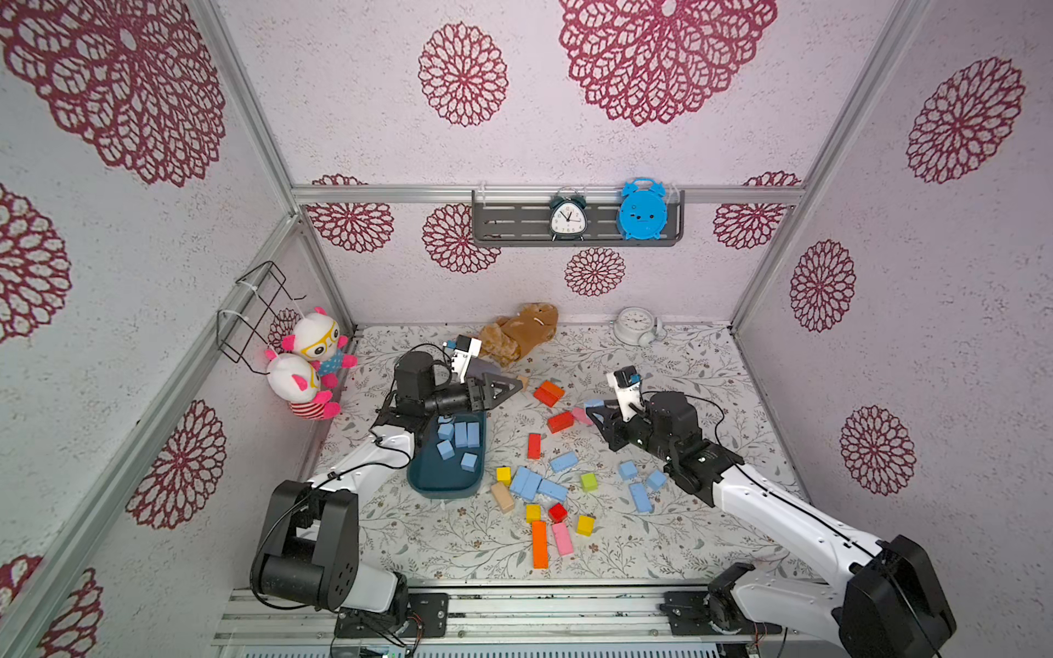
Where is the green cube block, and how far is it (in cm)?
(589, 481), 90.4 cm
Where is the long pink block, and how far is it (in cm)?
(563, 538), 84.5 cm
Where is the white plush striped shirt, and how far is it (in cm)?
(290, 378), 84.2 cm
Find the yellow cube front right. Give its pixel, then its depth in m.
(585, 525), 0.846 m
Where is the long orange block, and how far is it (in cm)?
(539, 528), 85.8 cm
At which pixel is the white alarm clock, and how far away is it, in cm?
(635, 325), 119.6 cm
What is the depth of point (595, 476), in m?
0.922
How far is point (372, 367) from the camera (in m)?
1.145
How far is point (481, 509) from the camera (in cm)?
88.6
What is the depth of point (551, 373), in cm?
113.1
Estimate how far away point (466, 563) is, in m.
0.815
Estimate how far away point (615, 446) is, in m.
0.725
